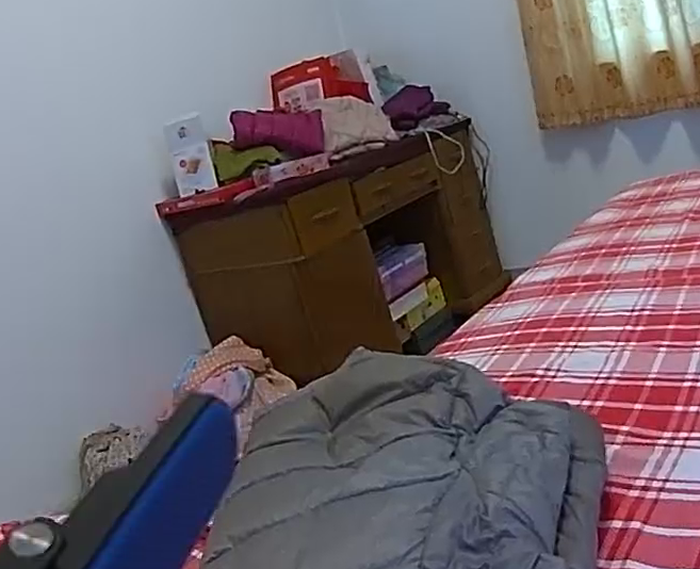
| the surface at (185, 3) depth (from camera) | 2.2 m |
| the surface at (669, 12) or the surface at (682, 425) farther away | the surface at (669, 12) |
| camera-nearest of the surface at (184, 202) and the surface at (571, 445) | the surface at (571, 445) |
